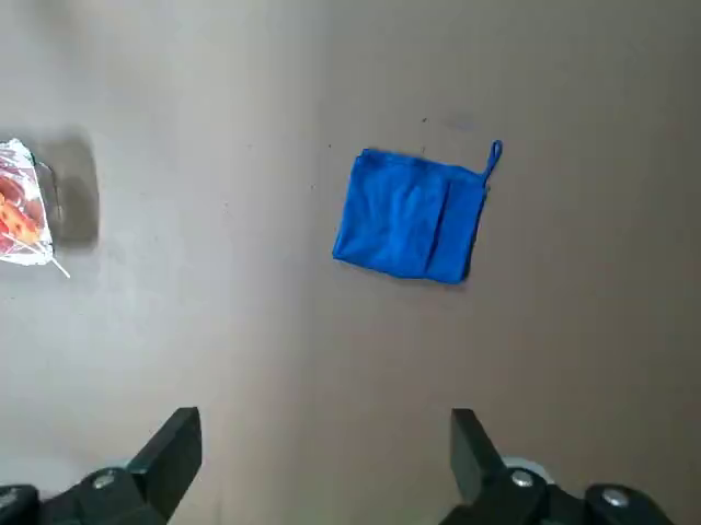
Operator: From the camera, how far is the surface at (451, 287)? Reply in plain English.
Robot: Measured from the camera, the surface at (451, 287) is 22.1 inches away.
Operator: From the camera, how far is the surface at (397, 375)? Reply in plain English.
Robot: Measured from the camera, the surface at (397, 375) is 23.1 inches away.
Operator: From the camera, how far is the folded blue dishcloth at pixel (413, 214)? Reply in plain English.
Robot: Measured from the camera, the folded blue dishcloth at pixel (413, 214) is 21.1 inches away.
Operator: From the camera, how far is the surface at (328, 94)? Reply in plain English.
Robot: Measured from the camera, the surface at (328, 94) is 20.8 inches away.
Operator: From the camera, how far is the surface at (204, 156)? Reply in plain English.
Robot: Measured from the camera, the surface at (204, 156) is 21.7 inches away.
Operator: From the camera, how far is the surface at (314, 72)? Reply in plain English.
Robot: Measured from the camera, the surface at (314, 72) is 20.6 inches away.
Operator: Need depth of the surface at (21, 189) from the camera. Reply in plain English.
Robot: The camera sees the surface at (21, 189) at a depth of 21.0 inches.
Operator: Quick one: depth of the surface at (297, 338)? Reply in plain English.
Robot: Relative to the camera, the surface at (297, 338) sits at a depth of 23.1 inches.
